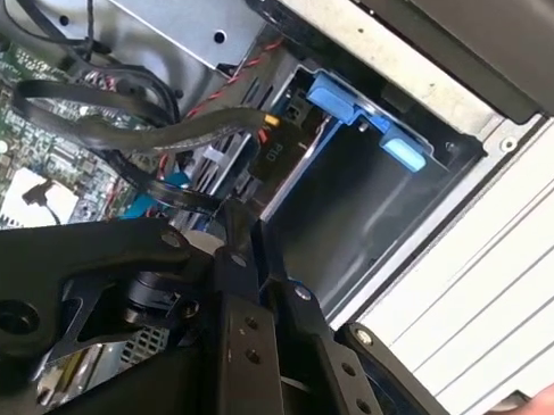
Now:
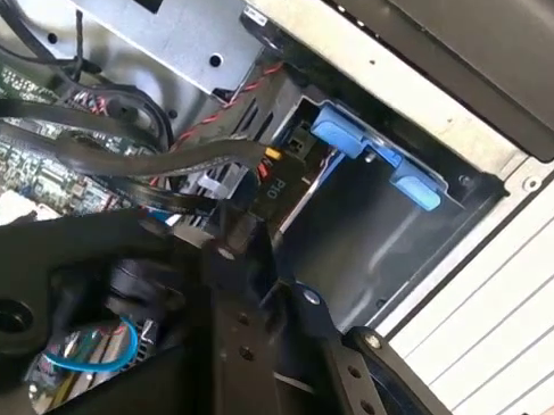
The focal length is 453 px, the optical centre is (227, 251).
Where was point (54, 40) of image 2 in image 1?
[65, 22]
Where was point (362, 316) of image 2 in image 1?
[356, 275]
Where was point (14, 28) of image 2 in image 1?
[27, 11]
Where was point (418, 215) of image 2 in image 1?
[408, 181]
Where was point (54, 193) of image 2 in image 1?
[65, 171]
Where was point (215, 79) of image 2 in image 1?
[219, 54]
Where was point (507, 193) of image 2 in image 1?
[486, 154]
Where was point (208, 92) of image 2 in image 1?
[213, 67]
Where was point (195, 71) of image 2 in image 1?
[200, 47]
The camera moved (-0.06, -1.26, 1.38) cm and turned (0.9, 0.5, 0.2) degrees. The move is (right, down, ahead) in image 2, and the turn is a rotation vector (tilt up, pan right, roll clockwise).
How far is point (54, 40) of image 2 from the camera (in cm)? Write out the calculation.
In image 1: (65, 22)
Lens distortion: small
Corrected for the turn = (65, 22) rotated by (-0.9, -0.5, -0.2) degrees = (61, 31)
Parallax in y = 31 − 40 = -9 px, too small to triangulate
Depth ≈ 26.8 cm
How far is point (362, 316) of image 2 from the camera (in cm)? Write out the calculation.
In image 1: (356, 275)
Lens distortion: small
Corrected for the turn = (356, 275) rotated by (-0.9, -0.5, -0.2) degrees = (352, 282)
Parallax in y = 282 − 316 = -34 px
Pixels from centre = 282 − 251 = 31 px
Depth = (focal length × move down − pixels from centre × move ahead) / parallax = (453 × (-1.26) − 31 × 1.38) / (-34) = (-570.78 − 42.78) / (-34) = -613.56 / (-34) = 18.0 cm
